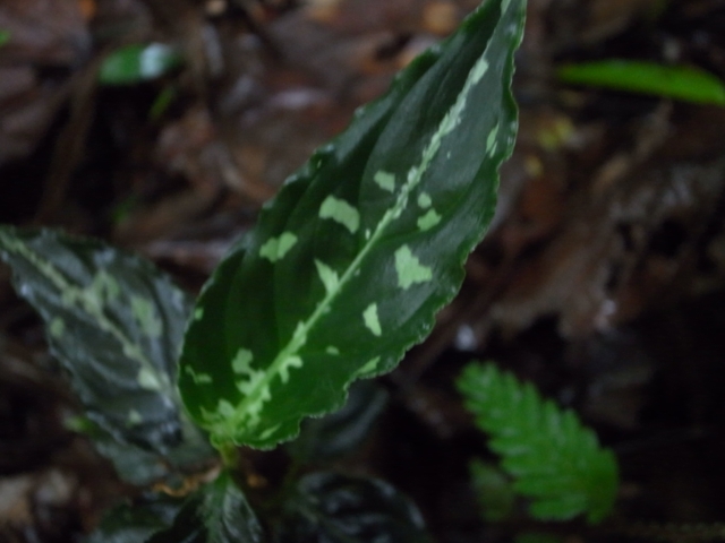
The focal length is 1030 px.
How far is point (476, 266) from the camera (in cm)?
29.4
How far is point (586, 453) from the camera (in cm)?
23.2
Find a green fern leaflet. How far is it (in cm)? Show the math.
Position in the image: (542, 446)
Endpoints: (466, 368), (607, 514)
Size in pixels = √((607 - 466)² + (514 - 368)²) = 203 px
Real size ≈ 4.6 cm
Depth = focal length · real size / size in pixels = 1030 · 4.6 / 203 = 23.3 cm
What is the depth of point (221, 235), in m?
0.29
